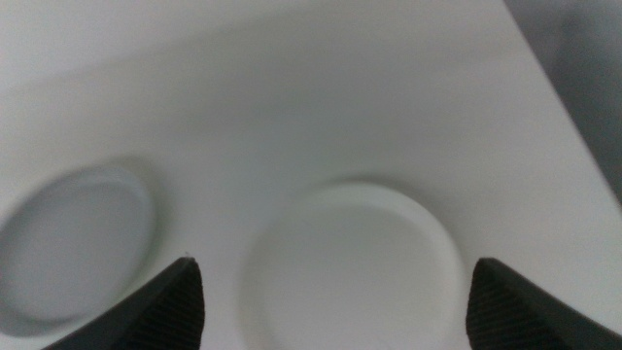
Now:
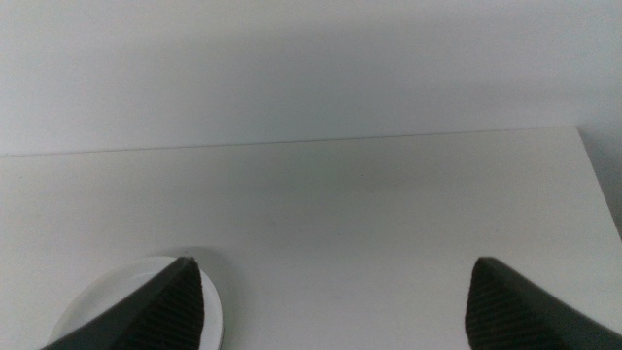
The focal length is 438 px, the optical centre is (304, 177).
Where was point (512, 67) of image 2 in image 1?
out of view
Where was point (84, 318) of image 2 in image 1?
[13, 242]
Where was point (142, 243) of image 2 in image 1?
[60, 163]
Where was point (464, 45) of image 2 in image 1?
out of view
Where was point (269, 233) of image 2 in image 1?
[186, 122]
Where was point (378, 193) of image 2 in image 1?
[287, 60]
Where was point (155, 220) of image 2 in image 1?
[69, 140]
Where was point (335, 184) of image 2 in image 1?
[245, 62]
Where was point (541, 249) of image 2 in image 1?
[445, 67]
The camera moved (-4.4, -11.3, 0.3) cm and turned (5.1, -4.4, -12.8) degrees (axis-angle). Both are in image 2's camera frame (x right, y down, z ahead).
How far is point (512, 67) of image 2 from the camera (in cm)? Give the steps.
In image 1: out of view, so can't triangulate
Depth ≈ 51.0 cm
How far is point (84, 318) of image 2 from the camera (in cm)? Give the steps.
In image 1: (13, 242)
Lens distortion: small
Without the rotation = (13, 242) rotated by (-5.1, 4.4, 12.8) degrees = (45, 218)
Shift in y = 218 − 318 = -100 px
Pixels from centre = 218 − 177 = 41 px
Depth = (focal length × move down − pixels from centre × move ahead) / shift = (438 × (-11.3) − 41 × 0.3) / (-100) = (-4949.4 − 12.3) / (-100) = -4961.7 / (-100) = 49.6 cm
